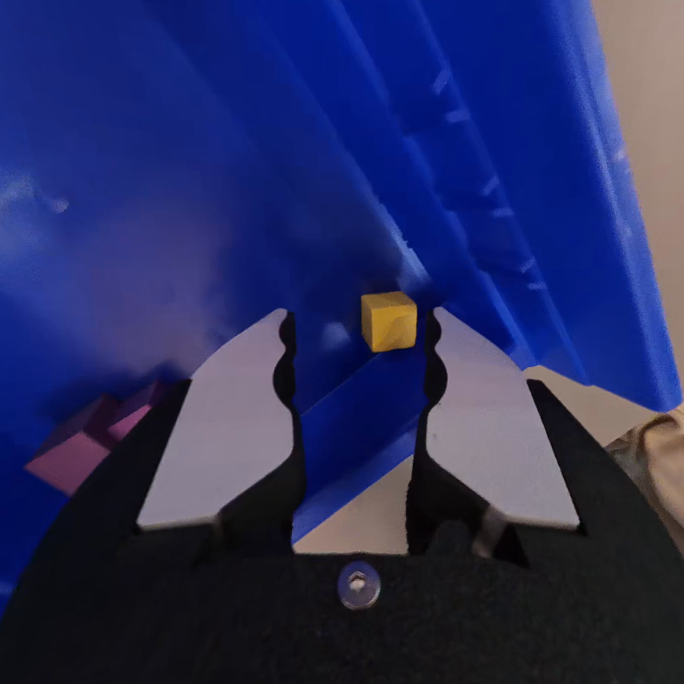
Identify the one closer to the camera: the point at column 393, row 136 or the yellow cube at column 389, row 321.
The point at column 393, row 136
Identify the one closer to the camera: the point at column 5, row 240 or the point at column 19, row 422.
The point at column 5, row 240
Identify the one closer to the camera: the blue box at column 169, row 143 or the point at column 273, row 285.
The blue box at column 169, row 143
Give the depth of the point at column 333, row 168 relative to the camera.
139 mm
